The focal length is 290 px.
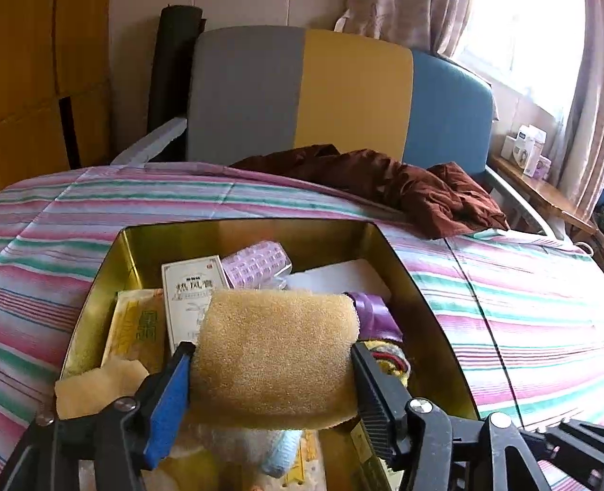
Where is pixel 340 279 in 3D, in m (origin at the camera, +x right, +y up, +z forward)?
(0.038, -0.033, 0.283)

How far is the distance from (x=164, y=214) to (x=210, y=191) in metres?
0.09

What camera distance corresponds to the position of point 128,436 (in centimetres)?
5.4

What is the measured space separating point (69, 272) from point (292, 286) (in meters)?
0.27

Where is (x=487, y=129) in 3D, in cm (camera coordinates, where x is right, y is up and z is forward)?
(73.3, 46.2, 90.6)

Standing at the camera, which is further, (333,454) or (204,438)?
(333,454)

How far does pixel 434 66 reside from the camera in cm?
82.7

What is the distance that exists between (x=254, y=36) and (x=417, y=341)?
100.5 centimetres

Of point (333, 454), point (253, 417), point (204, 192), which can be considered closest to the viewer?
point (253, 417)

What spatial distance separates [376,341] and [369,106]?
2.881 feet

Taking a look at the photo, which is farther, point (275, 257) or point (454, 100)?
point (454, 100)

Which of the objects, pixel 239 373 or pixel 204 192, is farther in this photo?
pixel 204 192

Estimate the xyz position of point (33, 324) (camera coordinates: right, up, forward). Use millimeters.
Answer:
(-276, -76, 197)

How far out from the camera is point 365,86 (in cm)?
85.3

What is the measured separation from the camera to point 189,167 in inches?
19.69

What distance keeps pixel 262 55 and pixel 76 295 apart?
90.6 cm

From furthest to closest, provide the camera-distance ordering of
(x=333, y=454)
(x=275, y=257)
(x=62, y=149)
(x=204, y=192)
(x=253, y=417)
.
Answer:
(x=62, y=149) → (x=204, y=192) → (x=275, y=257) → (x=333, y=454) → (x=253, y=417)

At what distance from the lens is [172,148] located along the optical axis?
935mm

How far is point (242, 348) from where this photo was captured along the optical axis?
101 mm

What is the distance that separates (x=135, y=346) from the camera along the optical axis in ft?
0.61

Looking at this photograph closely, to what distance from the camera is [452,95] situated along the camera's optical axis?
861 millimetres

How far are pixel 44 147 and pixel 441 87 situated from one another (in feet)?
4.62

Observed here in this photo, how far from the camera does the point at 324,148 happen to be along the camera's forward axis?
621 millimetres
